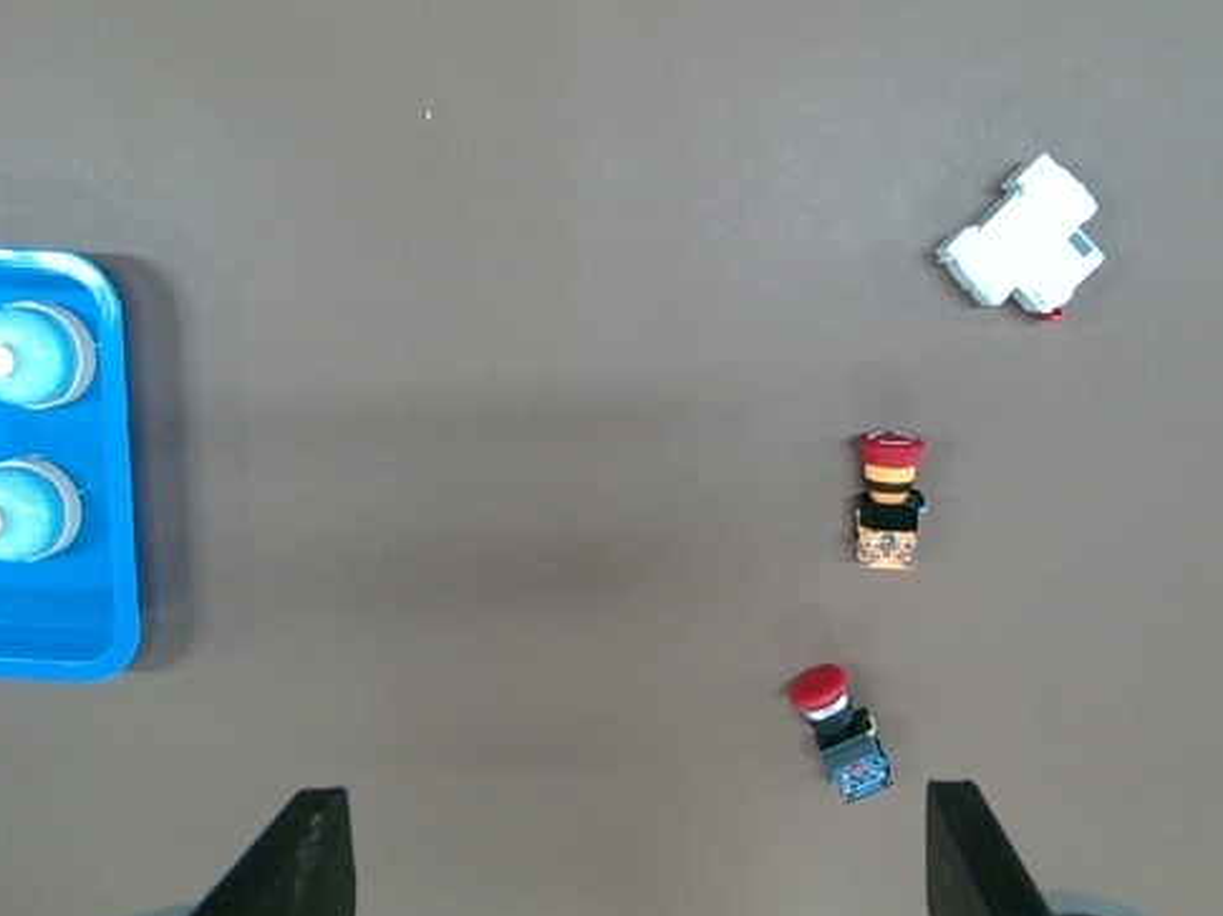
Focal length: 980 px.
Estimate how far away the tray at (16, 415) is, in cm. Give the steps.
Actual size ≈ 26.2 cm
Edges: (16, 251), (16, 677)
Size in the image = 677 - 251 = 426 px
Distance from the camera = focal length · actual size / size in the image = 980 · 26.2 / 426 = 60.3 cm
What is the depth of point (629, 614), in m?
0.611
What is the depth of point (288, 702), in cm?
63.0
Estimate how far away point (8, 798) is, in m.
0.649
